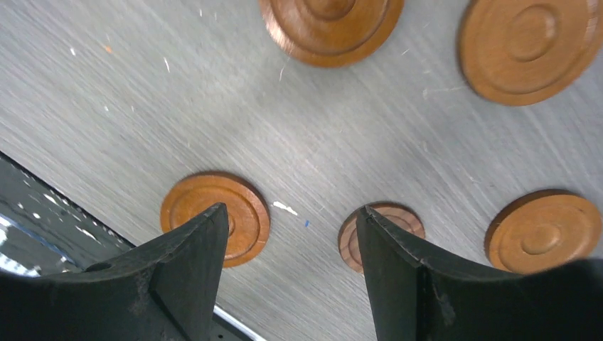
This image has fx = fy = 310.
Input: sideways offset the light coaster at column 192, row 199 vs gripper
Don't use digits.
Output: ninety-nine millimetres left
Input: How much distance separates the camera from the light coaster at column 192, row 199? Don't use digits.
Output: two hundred ninety-nine millimetres
